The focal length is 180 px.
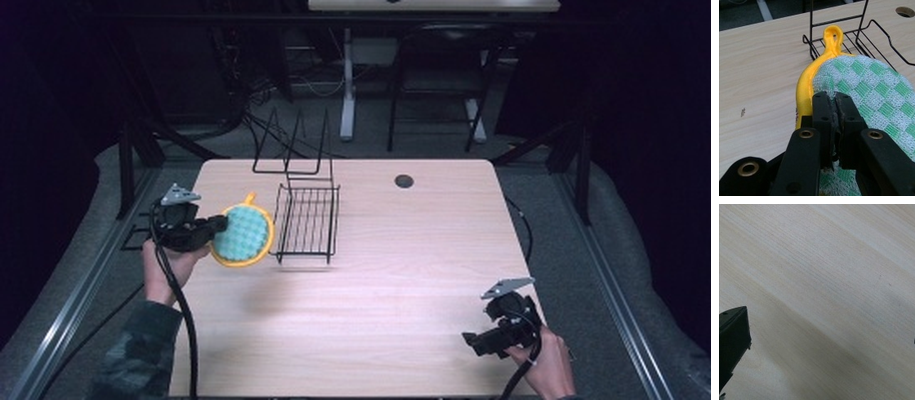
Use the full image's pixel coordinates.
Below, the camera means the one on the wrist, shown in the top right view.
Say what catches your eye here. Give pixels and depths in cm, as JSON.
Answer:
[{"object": "round green-checked pot holder", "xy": [879, 101], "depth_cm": 12.9}]

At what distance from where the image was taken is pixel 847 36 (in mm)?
381

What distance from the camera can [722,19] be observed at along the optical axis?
4.630 ft

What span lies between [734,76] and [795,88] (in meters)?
0.11

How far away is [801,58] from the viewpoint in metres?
0.34

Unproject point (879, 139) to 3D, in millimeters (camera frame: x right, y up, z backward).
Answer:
(24, -16, -69)

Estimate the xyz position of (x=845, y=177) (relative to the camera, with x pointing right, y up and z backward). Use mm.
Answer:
(14, -41, -91)

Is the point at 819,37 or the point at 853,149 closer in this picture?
the point at 853,149

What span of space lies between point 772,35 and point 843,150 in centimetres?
35.2

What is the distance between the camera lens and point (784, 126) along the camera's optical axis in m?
0.27

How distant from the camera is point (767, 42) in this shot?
364mm

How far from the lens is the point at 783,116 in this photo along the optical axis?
275mm

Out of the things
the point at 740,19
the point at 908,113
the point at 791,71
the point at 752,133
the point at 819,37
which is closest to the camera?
the point at 908,113

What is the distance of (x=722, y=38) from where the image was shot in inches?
14.37

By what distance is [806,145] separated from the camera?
2.51 inches

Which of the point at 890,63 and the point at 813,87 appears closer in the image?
the point at 813,87

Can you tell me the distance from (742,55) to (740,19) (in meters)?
1.29

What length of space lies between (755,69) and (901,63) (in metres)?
0.28
